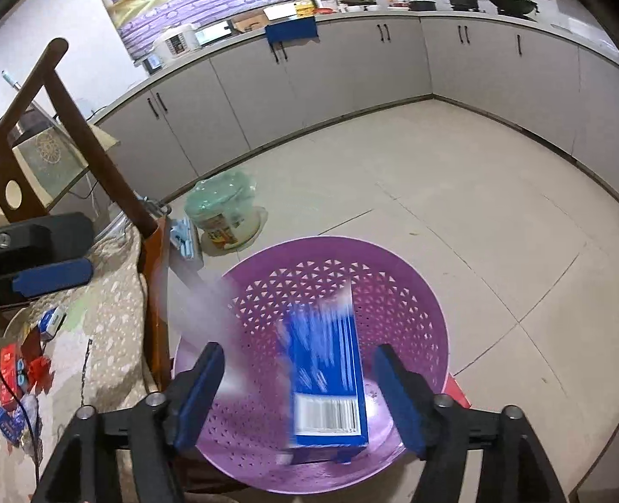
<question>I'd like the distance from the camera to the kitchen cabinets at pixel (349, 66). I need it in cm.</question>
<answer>136.4</answer>
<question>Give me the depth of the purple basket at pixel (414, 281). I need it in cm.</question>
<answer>19.3</answer>
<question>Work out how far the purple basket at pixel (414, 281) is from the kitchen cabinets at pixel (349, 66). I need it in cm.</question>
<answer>169.6</answer>
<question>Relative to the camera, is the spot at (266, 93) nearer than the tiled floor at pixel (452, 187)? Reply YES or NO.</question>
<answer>NO</answer>
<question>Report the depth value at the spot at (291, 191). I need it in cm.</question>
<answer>113.1</answer>
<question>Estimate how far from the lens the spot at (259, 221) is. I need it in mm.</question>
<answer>1025</answer>
